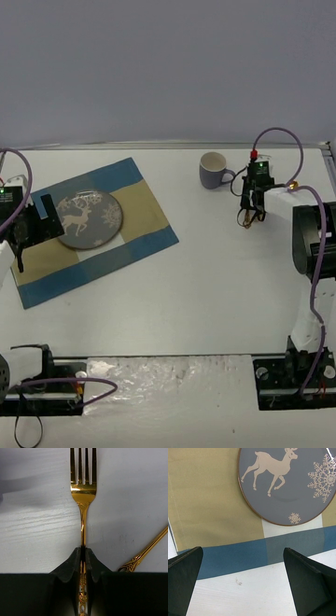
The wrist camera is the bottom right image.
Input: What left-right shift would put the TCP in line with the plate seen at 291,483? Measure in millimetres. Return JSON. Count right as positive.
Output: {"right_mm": 94}
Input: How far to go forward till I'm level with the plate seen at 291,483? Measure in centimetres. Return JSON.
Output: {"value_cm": 17.6}
